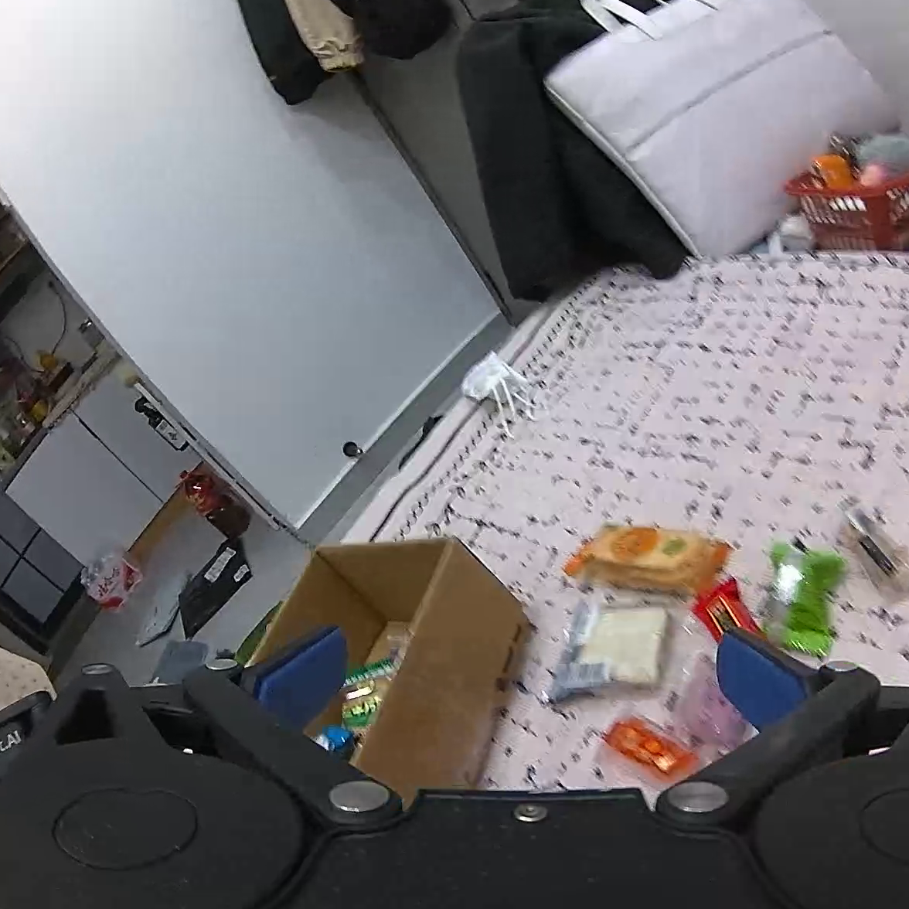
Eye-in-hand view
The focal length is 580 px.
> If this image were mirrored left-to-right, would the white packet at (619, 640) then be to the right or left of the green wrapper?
right
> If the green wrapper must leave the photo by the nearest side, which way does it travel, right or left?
right
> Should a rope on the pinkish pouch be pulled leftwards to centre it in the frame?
yes
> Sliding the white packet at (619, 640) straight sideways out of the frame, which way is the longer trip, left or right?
left
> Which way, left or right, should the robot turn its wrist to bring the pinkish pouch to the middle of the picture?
right
